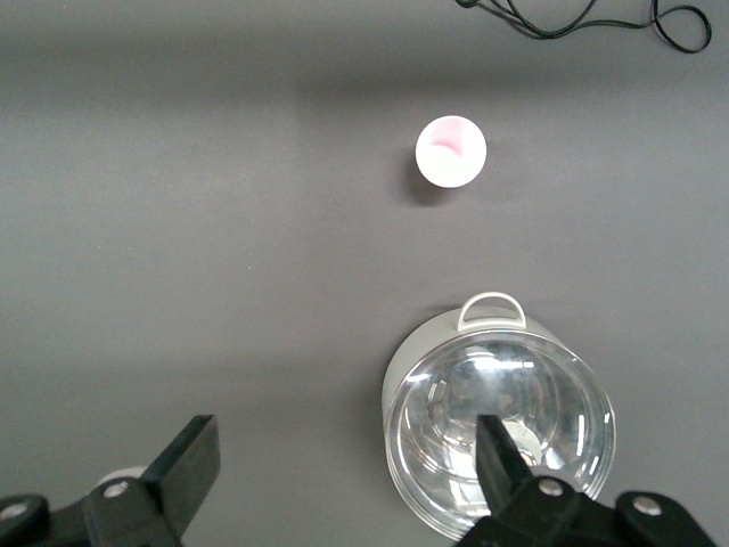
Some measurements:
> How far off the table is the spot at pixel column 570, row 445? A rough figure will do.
Its height is 74 mm.
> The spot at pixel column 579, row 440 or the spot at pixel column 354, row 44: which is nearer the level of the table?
It's the spot at pixel column 354, row 44.
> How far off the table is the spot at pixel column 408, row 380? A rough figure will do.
Its height is 128 mm.
